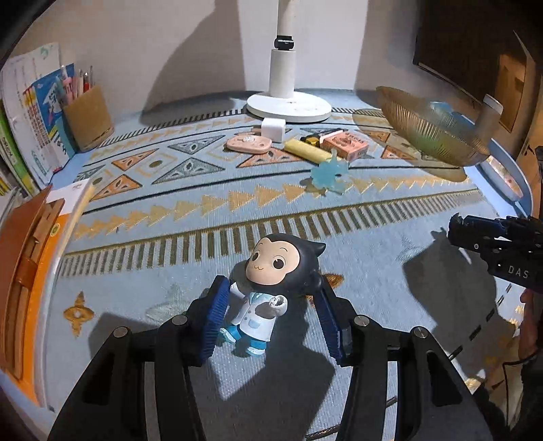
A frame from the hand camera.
Need depth of pixel column 233, row 130 from the camera. Approximately 29 cm
What is the distance between the camera and pixel column 265, row 269? Approximately 10 cm
How far away from the viewer does pixel column 357, row 151 sit? Approximately 23 cm
What's the range from the camera to pixel column 400, row 69? Approximately 36 cm
does the camera sit more than 30 cm from pixel column 177, row 295 No
